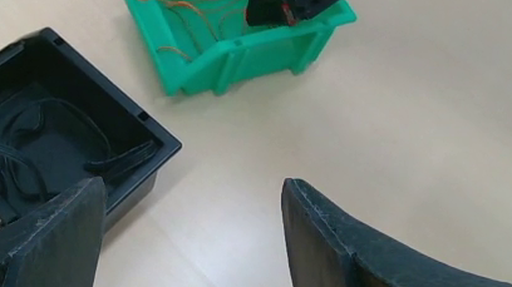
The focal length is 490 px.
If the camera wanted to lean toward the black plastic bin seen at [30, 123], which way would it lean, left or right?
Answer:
Left.
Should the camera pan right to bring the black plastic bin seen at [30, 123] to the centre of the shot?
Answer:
No.
